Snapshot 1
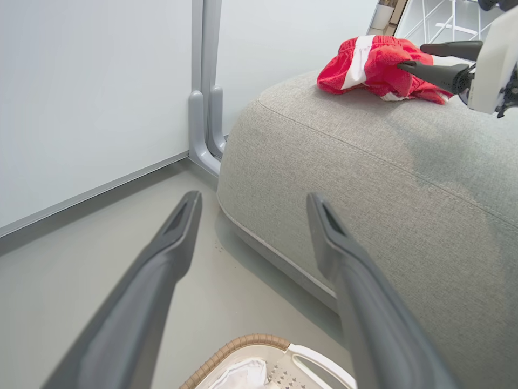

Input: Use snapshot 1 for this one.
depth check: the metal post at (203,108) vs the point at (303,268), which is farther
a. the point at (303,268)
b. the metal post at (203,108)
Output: b
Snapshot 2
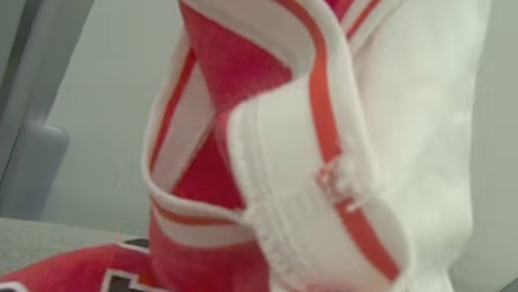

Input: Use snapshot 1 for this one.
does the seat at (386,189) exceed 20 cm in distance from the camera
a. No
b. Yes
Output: b
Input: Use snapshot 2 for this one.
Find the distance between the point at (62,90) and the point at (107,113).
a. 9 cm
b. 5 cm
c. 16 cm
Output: b
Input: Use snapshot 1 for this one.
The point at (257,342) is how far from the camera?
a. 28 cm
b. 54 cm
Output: a
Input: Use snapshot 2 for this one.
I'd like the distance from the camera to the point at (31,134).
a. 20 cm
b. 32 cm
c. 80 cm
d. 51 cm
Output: d
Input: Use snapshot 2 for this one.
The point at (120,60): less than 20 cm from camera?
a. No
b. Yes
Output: a
